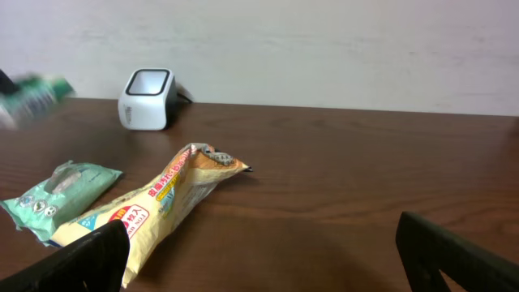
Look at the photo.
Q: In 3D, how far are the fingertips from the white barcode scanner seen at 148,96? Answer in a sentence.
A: Measured from the fingertips, the white barcode scanner seen at 148,96 is 44.5cm away.
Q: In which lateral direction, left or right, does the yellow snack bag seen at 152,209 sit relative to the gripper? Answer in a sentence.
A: Relative to the gripper, the yellow snack bag seen at 152,209 is on the left.
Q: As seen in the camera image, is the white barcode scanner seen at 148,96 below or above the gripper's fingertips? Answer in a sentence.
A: The white barcode scanner seen at 148,96 appears above the gripper's fingertips in the camera image.
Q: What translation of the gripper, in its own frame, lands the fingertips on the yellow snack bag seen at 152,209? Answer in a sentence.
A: In the gripper's frame, the offset from the fingertips to the yellow snack bag seen at 152,209 is 9.5cm left, 7.9cm down and 11.7cm forward.
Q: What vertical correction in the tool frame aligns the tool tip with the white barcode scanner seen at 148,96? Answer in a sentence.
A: For the arm to point straight at the white barcode scanner seen at 148,96, its up/down shift in gripper coordinates is 4.7cm down.
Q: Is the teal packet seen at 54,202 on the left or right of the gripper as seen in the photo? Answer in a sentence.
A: The side of the gripper that the teal packet seen at 54,202 is on is the left.
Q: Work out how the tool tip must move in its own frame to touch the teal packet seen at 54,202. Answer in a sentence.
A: The fingertips will meet the teal packet seen at 54,202 after a gripper-frame move of 22.2cm left, 10.4cm down and 16.0cm forward.
